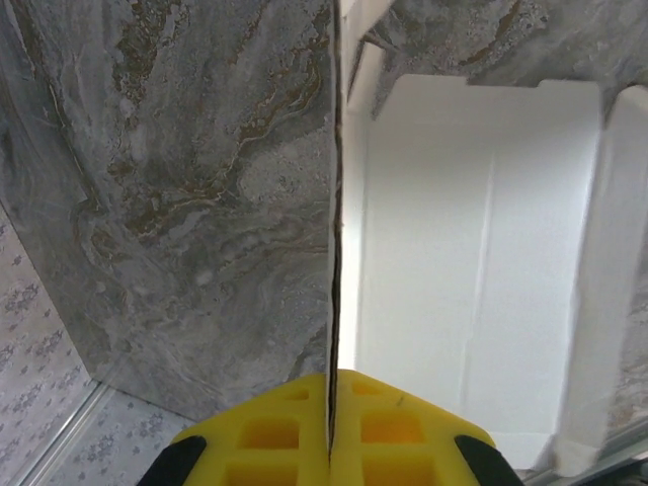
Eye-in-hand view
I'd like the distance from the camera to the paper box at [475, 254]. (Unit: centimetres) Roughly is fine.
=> 25 cm
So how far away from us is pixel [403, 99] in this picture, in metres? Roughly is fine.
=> 0.23 m
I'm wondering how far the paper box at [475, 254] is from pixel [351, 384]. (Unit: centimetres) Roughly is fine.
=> 19 cm
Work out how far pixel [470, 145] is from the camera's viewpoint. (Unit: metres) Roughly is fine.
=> 0.23 m
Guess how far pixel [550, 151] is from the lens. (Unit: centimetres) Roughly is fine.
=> 23 cm
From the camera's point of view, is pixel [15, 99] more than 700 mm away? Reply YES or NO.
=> NO
